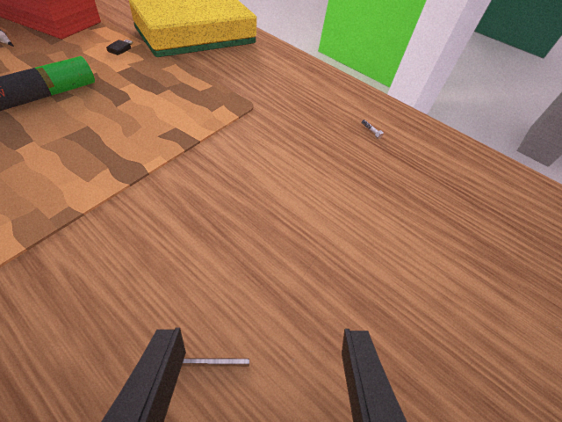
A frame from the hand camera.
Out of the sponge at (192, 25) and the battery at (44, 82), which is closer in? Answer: battery
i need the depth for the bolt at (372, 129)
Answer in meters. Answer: 0.268
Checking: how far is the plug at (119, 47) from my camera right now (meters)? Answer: 0.297
